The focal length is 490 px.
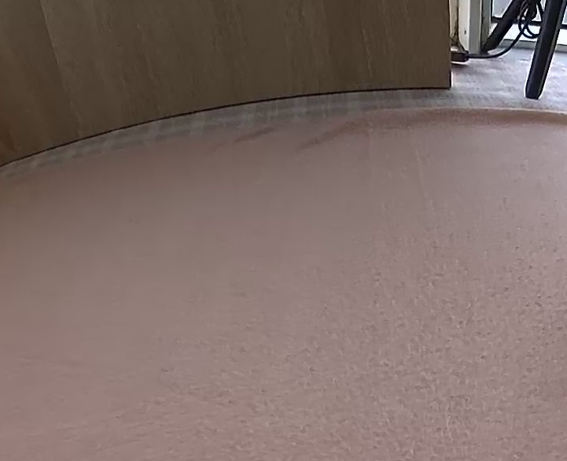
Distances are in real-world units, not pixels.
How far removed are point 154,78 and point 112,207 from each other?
155 millimetres

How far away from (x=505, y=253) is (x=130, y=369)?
227 mm

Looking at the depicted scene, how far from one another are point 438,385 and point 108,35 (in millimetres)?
428

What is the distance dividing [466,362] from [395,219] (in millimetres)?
112

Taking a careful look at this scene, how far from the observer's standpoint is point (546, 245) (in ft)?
0.876

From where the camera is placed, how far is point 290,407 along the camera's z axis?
0.218 metres

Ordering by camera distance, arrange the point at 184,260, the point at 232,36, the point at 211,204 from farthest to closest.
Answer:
1. the point at 232,36
2. the point at 211,204
3. the point at 184,260

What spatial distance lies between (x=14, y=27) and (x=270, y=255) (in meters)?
0.389

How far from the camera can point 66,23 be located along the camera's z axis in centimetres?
42.6

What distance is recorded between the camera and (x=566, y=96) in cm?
41.6

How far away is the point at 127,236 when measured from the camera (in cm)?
34.3

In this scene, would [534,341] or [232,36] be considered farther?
[232,36]

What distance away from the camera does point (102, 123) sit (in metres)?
0.486

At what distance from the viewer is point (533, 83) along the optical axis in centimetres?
40.8

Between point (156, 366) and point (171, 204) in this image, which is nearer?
point (156, 366)

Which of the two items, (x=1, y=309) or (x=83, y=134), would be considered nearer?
(x=1, y=309)

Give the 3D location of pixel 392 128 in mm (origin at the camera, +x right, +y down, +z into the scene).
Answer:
(85, -85, 382)

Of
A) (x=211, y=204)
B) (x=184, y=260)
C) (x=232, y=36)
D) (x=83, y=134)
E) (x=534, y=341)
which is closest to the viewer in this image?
(x=534, y=341)

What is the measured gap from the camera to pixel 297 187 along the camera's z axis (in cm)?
34.4

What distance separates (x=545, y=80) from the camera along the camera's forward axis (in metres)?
0.409

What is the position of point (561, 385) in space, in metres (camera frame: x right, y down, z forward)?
(0.135, 0.068, 0.198)

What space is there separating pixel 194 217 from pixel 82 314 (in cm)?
10.3

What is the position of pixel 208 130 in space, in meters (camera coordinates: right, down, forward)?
(-0.068, -0.093, 0.438)
